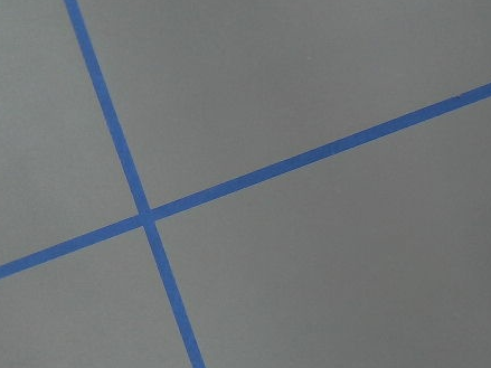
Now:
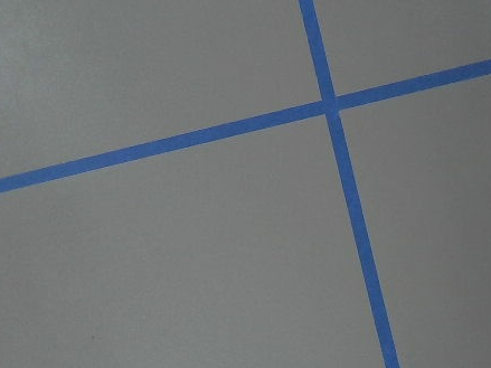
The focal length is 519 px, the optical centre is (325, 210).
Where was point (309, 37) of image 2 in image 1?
[121, 160]
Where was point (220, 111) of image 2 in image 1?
[51, 233]
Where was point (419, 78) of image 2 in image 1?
[222, 185]
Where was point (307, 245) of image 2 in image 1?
[139, 344]
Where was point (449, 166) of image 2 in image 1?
[257, 259]
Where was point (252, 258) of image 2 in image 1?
[92, 361]
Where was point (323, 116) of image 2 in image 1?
[141, 229]
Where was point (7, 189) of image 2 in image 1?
out of view
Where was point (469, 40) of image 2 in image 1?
[261, 146]
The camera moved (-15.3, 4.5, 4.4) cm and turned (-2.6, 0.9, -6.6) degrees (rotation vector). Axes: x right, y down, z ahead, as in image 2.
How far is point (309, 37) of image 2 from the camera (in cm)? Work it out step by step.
In image 1: (121, 160)
Lens distortion: small
With the camera's turn undone = (121, 160) rotated by (2.6, -0.9, 6.6) degrees = (119, 112)
Shift in x = 119 - 309 = -190 px
Pixels from centre = 119 - 325 = -206 px
Depth = (focal length · move right - pixels from centre · move ahead) / shift = (519 · (-15.3) - (-206) · 4.4) / (-190) = (-7940.7 - (-906.4)) / (-190) = -7034.3 / (-190) = 37.0 cm
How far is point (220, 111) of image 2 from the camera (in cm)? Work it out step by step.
In image 1: (51, 233)
Lens distortion: small
With the camera's turn undone = (51, 233) rotated by (2.6, -0.9, 6.6) degrees = (41, 177)
Shift in x = 41 - 220 = -179 px
Pixels from centre = 41 - 325 = -284 px
Depth = (focal length · move right - pixels from centre · move ahead) / shift = (519 · (-15.3) - (-284) · 4.4) / (-179) = (-7940.7 - (-1249.6)) / (-179) = -6691.1 / (-179) = 37.4 cm
